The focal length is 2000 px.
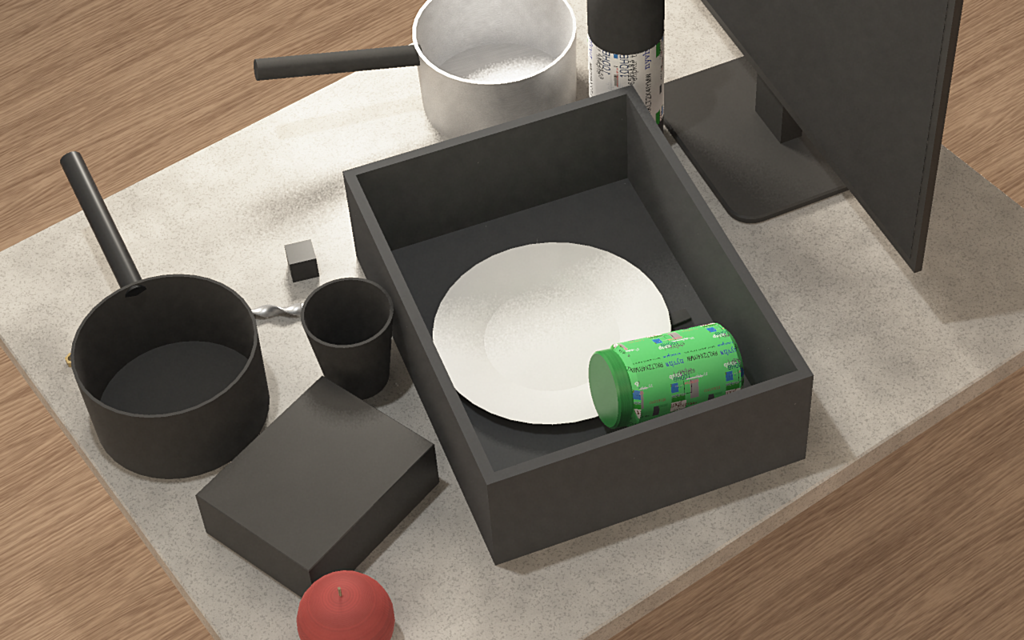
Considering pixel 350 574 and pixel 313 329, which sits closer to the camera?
pixel 350 574

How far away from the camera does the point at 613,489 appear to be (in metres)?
1.737

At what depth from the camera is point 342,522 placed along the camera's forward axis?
1.723 metres

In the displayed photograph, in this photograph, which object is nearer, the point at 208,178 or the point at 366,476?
the point at 366,476

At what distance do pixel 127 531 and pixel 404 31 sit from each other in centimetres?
101.9

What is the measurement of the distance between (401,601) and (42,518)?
1044 millimetres

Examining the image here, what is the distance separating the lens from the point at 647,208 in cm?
201.7

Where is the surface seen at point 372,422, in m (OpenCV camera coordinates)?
(-0.125, 0.091, 1.792)

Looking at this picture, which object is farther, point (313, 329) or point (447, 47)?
point (447, 47)

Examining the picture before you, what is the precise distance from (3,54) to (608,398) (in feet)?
5.880

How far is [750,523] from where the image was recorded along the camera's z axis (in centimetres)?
177.1

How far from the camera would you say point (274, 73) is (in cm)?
201.9

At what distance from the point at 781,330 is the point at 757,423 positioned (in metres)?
0.085

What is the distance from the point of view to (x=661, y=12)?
194.2cm

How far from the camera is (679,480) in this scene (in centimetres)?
176.5

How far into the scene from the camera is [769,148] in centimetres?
206.0

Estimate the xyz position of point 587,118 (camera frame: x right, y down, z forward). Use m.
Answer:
(0.074, -0.198, 1.969)
